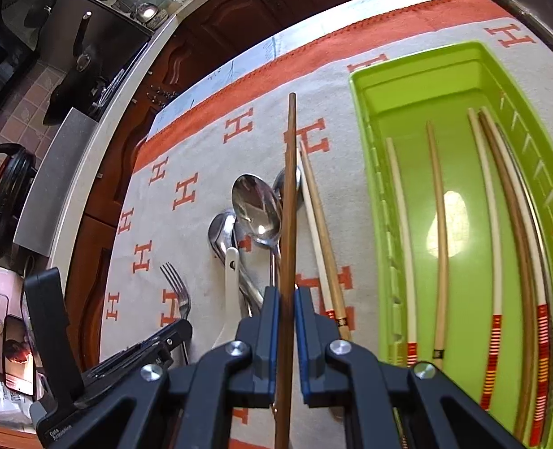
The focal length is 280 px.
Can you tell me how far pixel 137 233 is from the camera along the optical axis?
38.7 cm

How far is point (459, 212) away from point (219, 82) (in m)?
0.43

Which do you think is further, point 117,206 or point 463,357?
point 117,206

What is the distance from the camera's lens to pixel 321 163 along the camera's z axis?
232mm

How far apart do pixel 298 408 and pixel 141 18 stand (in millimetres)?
1319

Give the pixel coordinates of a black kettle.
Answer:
(5,201)

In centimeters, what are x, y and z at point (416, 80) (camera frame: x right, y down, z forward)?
(11.1, -11.5, 17.7)

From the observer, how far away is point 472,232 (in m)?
0.14

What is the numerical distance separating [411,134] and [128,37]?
1049 millimetres

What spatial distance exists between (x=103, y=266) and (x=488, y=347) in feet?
2.01

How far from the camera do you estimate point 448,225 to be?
0.499 ft

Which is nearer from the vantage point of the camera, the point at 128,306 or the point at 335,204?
the point at 335,204

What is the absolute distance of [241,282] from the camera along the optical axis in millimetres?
214

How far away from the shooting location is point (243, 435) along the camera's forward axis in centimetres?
17.5

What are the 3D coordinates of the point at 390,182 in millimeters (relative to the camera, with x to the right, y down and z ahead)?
(80, -30, 181)

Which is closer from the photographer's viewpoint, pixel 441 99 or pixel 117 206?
pixel 441 99

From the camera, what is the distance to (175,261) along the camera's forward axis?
0.30m

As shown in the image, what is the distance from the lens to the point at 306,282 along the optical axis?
199mm
